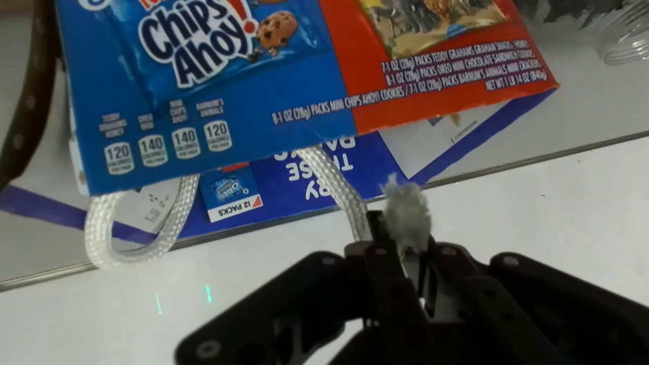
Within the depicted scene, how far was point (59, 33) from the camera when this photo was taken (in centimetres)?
16.9

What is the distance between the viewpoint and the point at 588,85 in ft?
1.39

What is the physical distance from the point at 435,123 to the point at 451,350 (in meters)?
0.23

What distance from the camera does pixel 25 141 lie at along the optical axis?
0.15 metres

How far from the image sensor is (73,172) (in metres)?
0.17

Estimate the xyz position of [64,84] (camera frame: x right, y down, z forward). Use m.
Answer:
(-0.117, -0.045, 0.166)

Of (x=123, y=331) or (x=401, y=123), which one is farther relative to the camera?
(x=123, y=331)

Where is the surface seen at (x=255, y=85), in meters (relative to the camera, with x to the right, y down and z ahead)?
(-0.033, -0.046, 0.174)

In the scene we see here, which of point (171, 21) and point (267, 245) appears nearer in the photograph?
point (171, 21)

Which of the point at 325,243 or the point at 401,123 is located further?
the point at 325,243

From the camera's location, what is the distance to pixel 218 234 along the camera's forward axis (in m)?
0.33

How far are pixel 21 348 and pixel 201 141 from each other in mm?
259

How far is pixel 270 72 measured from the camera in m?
0.18

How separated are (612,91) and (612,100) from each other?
0.44 inches

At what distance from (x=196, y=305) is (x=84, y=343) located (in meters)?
0.09

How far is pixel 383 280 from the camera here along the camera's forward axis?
0.10m

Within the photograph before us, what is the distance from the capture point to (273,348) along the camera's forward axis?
88 mm

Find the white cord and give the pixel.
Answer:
(337, 187)
